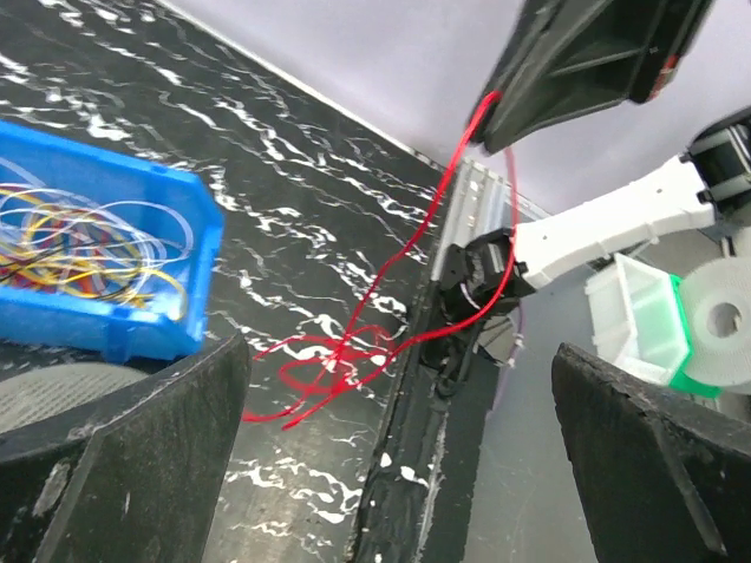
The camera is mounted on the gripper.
Does the right side of the frame lie nearer to the grey perforated spool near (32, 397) than the left side does?
no
Is the grey perforated spool closest to the right or left edge of the photo?
left
